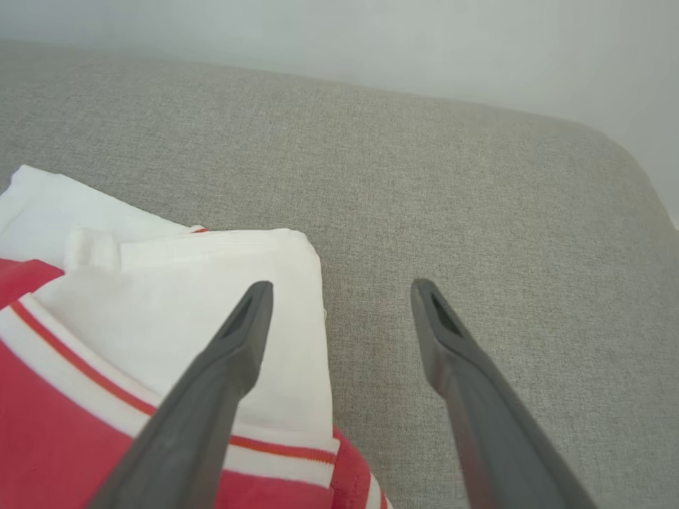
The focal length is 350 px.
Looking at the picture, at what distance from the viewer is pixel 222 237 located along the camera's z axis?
0.19 m

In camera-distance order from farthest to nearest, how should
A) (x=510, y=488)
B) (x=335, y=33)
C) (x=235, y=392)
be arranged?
(x=335, y=33) → (x=235, y=392) → (x=510, y=488)

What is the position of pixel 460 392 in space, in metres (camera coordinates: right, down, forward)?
(0.026, 0.030, 0.071)

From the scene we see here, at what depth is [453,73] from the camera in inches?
17.51

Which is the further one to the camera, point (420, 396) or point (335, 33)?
point (335, 33)

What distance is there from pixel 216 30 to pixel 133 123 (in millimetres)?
242

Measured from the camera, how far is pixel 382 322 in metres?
0.19

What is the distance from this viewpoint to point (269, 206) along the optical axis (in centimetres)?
22.8

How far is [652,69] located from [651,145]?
0.424 feet

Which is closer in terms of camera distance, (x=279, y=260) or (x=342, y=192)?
(x=279, y=260)

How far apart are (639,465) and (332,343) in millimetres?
187

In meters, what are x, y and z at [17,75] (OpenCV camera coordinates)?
(-0.258, -0.143, 0.280)

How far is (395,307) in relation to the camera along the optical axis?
20.0 cm

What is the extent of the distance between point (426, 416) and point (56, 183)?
256 mm

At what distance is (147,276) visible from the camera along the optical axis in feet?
0.57

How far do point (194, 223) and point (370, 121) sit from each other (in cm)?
16.9

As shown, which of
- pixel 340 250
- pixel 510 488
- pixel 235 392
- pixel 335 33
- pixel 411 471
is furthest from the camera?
pixel 335 33

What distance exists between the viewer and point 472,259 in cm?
22.7

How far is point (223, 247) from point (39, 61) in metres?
0.27

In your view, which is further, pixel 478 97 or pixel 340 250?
pixel 478 97

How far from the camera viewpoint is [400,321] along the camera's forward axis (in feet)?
0.64

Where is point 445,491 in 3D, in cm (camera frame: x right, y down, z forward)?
(5.1, 11.6, 15.5)

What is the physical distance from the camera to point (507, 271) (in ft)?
0.74
